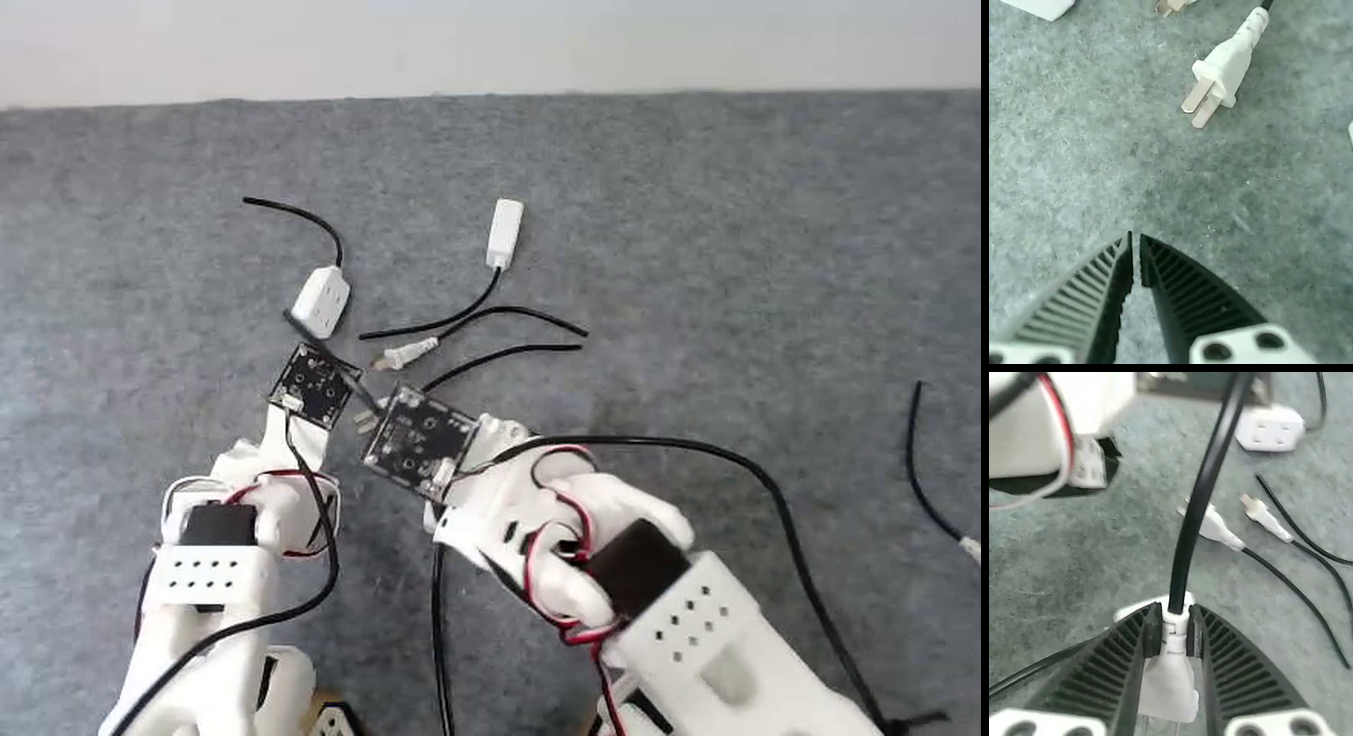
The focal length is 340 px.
- point (1341, 607) depth (from camera): 27 centimetres
- Euclidean the outlet socket seen at (1269, 430)–point (1126, 629): 21 centimetres
- the outlet socket seen at (1269, 430) distance to camera: 26 centimetres
- lens-to-point (989, 531) distance: 22 centimetres
